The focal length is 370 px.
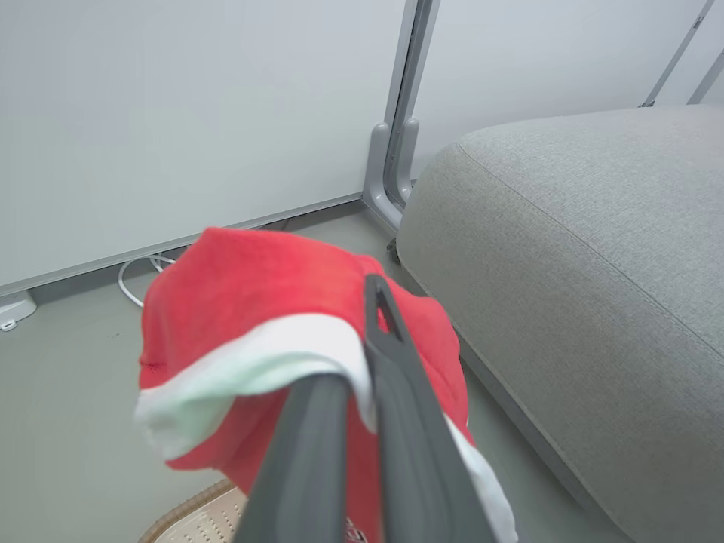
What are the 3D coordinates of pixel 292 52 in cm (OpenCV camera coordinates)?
(-10.5, -33.6, 55.1)

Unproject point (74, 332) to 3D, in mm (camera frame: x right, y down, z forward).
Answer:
(-474, 100, 606)

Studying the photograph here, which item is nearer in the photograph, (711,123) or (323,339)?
(323,339)

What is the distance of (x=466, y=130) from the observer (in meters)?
0.884

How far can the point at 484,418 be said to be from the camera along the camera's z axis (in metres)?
0.585

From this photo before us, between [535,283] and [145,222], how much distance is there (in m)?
0.600

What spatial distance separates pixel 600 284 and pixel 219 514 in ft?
1.439

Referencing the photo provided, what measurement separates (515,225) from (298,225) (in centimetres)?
54.7

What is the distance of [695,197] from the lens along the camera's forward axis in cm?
40.6

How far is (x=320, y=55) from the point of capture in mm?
575

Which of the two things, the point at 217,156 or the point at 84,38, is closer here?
the point at 84,38

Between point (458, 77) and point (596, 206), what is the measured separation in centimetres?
49.6

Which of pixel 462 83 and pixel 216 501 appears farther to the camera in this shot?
pixel 462 83

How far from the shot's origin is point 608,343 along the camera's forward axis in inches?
13.66

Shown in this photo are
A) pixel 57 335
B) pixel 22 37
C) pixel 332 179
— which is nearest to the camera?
pixel 22 37

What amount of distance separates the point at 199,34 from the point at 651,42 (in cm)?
125.3

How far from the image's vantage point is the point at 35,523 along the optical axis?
0.429m

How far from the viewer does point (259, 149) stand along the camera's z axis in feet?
2.076

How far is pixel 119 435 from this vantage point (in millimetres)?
509

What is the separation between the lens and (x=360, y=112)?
2.260 feet

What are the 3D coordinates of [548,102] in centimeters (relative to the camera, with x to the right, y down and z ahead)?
(50.9, -46.2, 96.6)

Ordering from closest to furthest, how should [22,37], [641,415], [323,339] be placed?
1. [323,339]
2. [641,415]
3. [22,37]

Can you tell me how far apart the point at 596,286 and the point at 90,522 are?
633 mm
